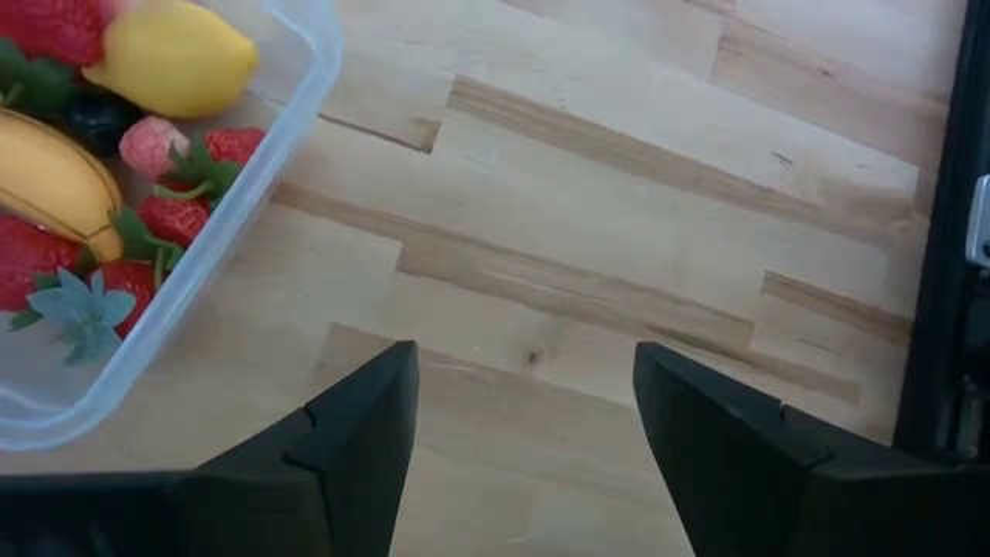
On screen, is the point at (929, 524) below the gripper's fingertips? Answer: yes
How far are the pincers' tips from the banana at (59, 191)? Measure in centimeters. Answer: 19.1 cm
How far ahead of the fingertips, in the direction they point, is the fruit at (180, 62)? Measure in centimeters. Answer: 10.9 cm
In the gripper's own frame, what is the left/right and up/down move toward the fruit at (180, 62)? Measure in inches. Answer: left: 5.1 in; up: 2.6 in
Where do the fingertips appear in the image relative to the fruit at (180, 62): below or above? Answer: below
